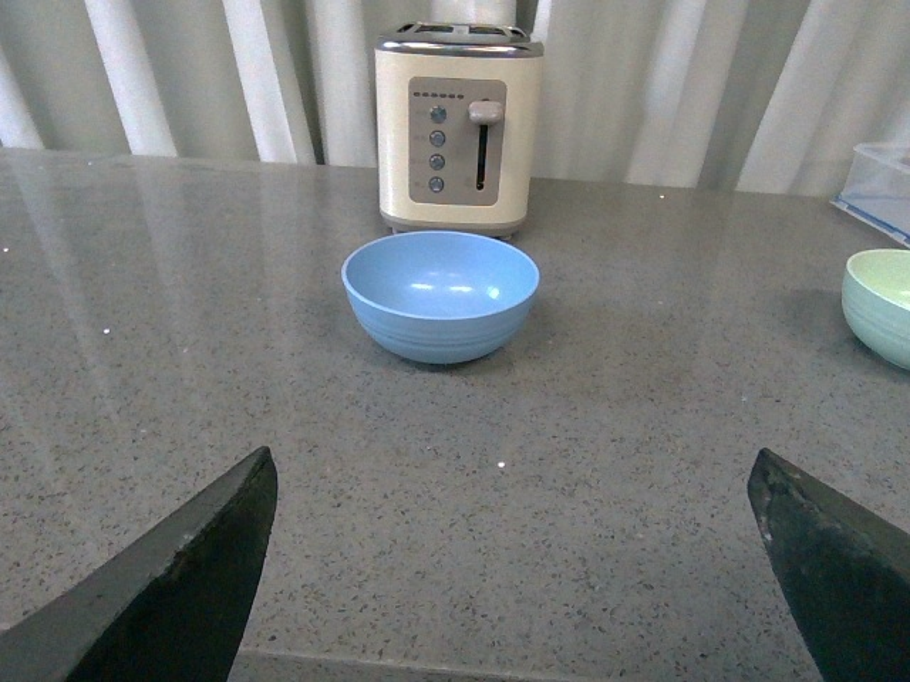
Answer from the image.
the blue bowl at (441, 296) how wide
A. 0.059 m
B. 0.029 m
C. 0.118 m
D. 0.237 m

C

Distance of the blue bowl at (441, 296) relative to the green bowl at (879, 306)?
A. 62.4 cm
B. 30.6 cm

B

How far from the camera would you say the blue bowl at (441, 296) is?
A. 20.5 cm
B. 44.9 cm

B

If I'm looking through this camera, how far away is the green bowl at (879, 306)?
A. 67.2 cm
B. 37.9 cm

B

